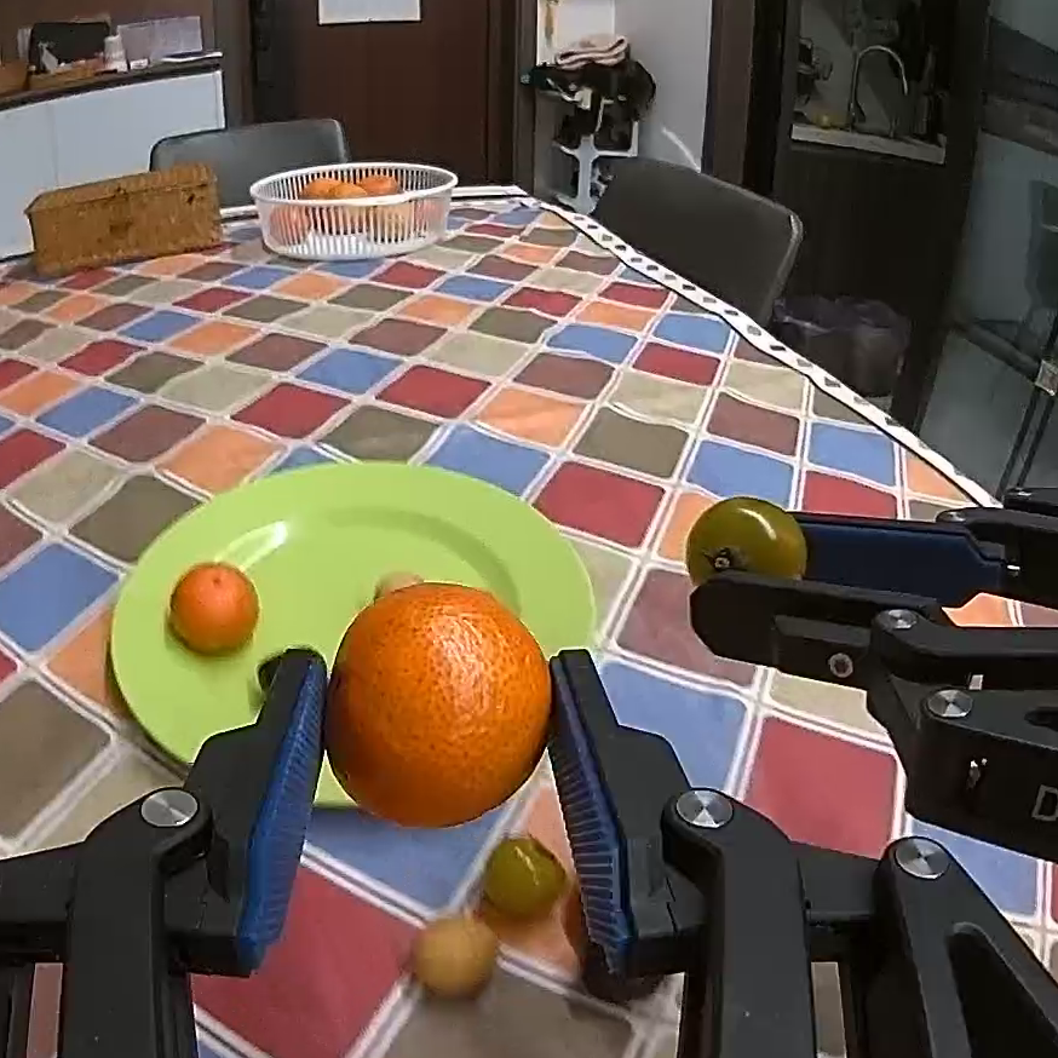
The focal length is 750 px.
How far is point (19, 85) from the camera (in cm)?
158.3
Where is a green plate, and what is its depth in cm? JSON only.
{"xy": [371, 517], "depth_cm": 40.1}
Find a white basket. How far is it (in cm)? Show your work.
Position in the image: (351, 210)
Opposite edges: (257, 213), (450, 208)
Size in pixels = sqrt((450 - 257)**2 + (213 - 208)**2) = 193 px
Physical size ~ 23.4 cm
Distance = focal length * physical size / size in pixels = 750 * 23.4 / 193 = 90.9 cm
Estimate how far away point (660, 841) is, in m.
0.075
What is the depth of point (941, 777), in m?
0.078
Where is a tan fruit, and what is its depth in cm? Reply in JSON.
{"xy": [455, 956], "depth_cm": 19.2}
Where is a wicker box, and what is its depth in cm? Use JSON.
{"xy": [121, 216], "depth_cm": 84.6}
